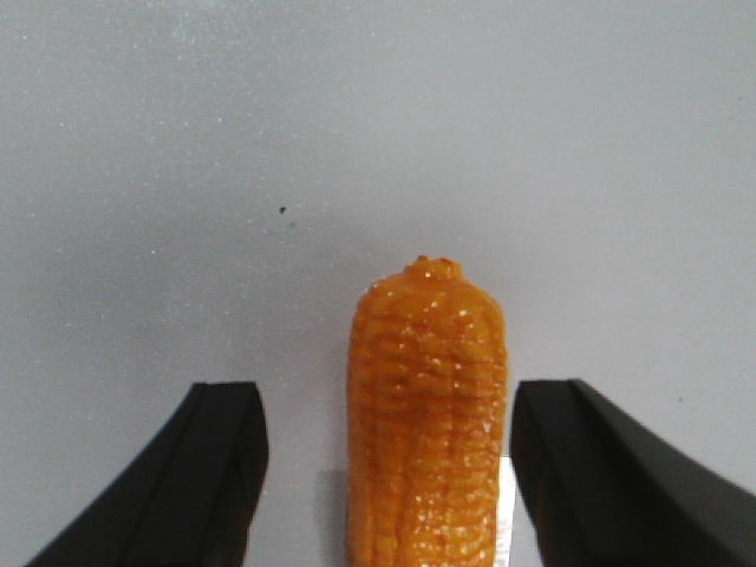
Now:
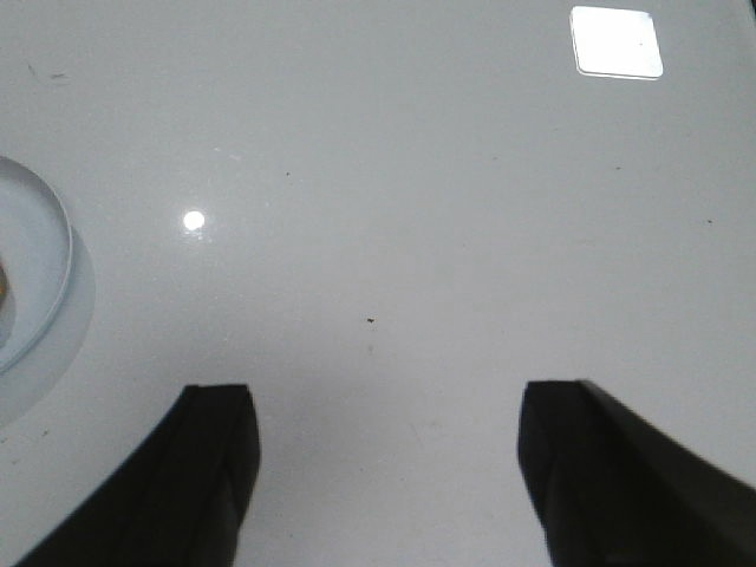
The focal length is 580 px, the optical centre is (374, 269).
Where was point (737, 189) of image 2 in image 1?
out of view
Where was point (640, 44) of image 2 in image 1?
out of view
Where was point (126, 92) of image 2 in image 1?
out of view
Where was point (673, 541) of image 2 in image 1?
on the gripper
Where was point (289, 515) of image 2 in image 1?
out of view
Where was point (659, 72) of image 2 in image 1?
out of view
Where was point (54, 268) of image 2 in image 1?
out of view
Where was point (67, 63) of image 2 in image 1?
out of view
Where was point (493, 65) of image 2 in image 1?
out of view
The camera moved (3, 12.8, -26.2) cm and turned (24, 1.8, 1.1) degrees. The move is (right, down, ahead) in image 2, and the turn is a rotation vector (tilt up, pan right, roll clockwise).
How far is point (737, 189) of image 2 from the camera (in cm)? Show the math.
Match in image 1: out of view, so can't triangulate
Depth by eye ≈ 46.3 cm
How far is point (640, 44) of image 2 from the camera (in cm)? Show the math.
Match in image 1: out of view, so can't triangulate
Depth by eye ≈ 52.6 cm
